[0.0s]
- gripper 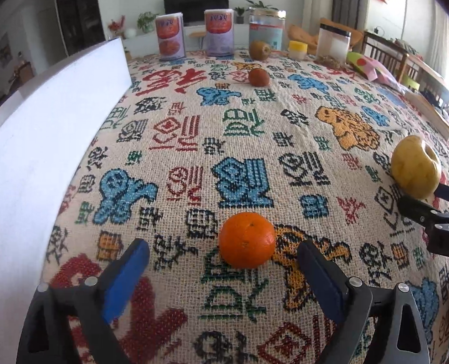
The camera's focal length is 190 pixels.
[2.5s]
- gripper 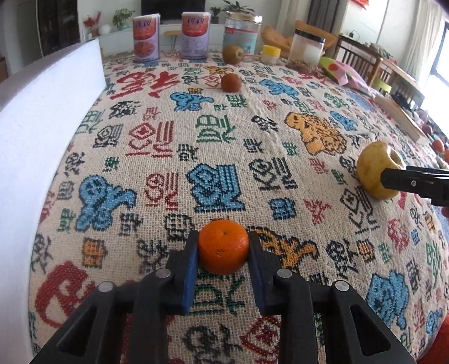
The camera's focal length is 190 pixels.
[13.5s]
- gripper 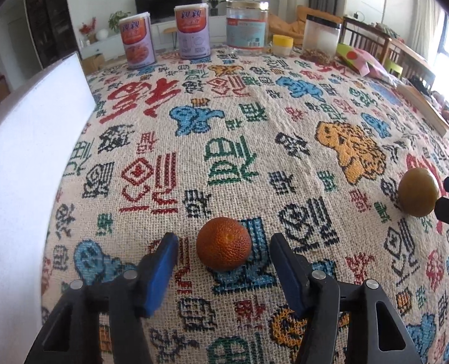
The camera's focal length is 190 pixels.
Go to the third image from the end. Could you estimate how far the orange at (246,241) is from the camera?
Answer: approximately 0.096 m
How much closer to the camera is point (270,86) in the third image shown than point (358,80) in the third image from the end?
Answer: 0.093 m
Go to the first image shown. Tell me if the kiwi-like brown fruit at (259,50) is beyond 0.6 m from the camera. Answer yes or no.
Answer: no
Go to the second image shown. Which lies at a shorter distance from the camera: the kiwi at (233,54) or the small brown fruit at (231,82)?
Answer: the small brown fruit
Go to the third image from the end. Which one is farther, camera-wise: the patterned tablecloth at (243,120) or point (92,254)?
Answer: the patterned tablecloth at (243,120)
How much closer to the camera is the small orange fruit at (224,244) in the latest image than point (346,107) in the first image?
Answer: 0.139 m
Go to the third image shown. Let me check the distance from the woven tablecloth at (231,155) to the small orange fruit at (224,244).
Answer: approximately 0.091 m
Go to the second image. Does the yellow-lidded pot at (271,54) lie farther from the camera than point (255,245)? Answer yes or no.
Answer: yes
